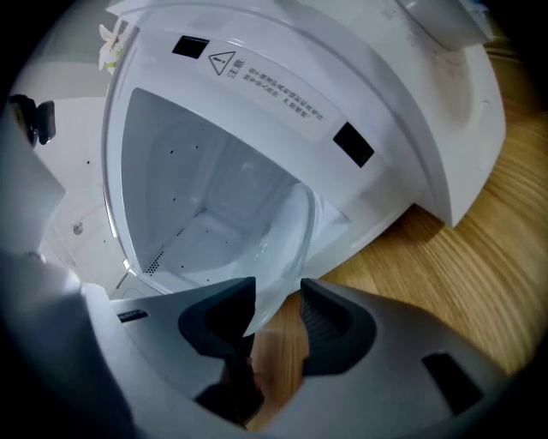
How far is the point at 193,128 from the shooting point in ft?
0.470

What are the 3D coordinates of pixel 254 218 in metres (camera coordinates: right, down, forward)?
(-0.069, 0.005, 0.372)

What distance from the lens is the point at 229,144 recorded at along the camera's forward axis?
0.257 m

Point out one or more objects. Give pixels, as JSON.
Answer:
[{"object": "glass turntable plate", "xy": [288, 241]}]

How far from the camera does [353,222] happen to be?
0.252 ft

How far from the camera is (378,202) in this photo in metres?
0.068

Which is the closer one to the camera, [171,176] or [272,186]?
[171,176]

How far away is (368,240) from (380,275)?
0.105 ft

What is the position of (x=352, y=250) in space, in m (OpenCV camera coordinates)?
(0.057, 0.027, 0.091)

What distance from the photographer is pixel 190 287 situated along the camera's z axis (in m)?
0.202

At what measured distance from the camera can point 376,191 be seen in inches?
2.54

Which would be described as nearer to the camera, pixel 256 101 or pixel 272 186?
pixel 256 101

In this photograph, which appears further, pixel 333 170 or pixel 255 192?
pixel 255 192

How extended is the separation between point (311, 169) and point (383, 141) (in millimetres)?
41

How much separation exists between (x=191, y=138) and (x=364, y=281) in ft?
0.903

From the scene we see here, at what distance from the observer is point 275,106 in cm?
4.7

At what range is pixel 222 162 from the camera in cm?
28.1

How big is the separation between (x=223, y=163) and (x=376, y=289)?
1.124 feet
